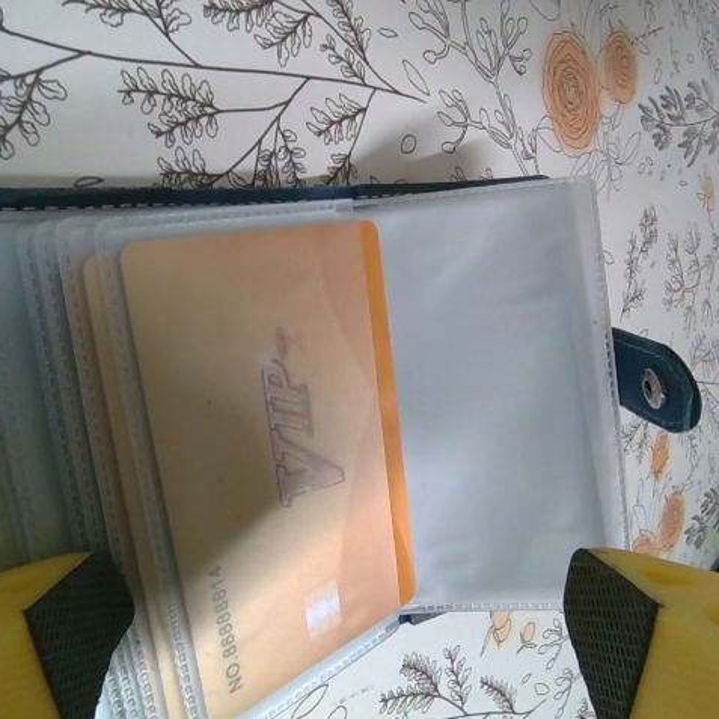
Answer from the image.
Identify whether the orange VIP card @ [249, 452] is left or right of the gripper in the image.
Answer:
Left, I think.
Give me the range from the camera to the orange VIP card @ [249, 452]. Give it in m. No need to be exact.
Answer:
Close to 0.10 metres.
